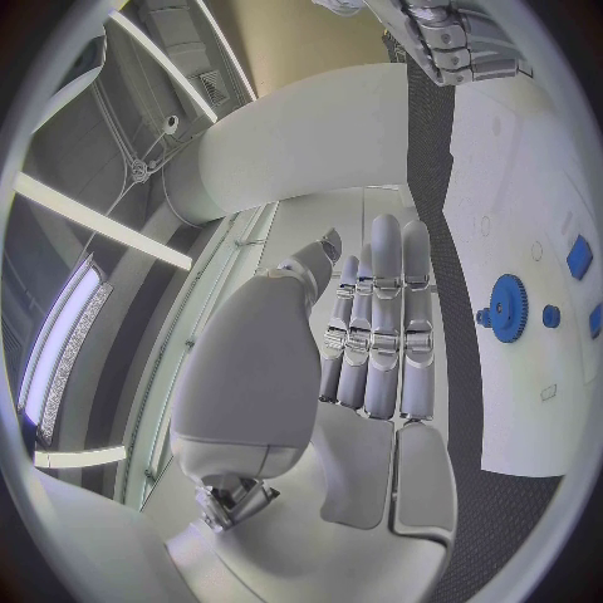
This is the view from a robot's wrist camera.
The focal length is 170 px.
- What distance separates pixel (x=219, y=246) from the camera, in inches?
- 72.3 inches.
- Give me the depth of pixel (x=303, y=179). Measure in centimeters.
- 109.6 centimeters.
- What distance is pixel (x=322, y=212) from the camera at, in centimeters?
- 153.4 centimeters.
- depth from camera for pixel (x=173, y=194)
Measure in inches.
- 51.7 inches.
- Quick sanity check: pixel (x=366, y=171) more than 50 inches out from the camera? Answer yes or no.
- No.
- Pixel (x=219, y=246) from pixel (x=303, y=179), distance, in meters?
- 1.260 meters.
